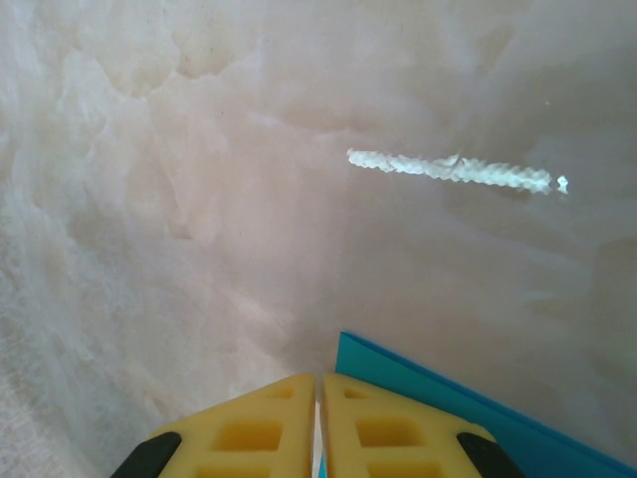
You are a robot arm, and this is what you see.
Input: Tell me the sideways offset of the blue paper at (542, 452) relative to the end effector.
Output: 0.037 meters right.
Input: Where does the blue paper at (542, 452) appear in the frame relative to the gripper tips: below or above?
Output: Below.
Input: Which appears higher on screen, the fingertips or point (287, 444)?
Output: The fingertips.
